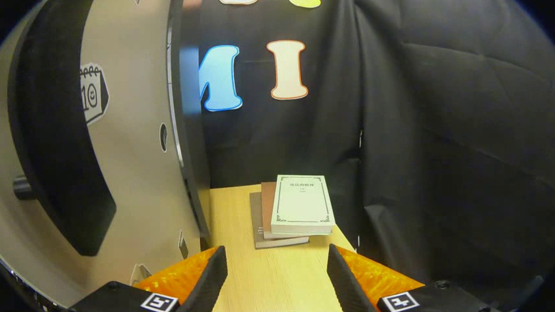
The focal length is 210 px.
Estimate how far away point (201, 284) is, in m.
0.08
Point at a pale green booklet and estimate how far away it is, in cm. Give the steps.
Position in the image: (302, 208)
Edge pixels: (273, 204), (330, 205)
Apparent size = sqrt((330 - 273)^2 + (205 - 204)^2) = 57 px
Real size: about 16.4 cm
Distance = focal length * real size / apparent size = 210 * 16.4 / 57 = 60.4 cm
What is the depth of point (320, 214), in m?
0.53
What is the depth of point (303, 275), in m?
0.48
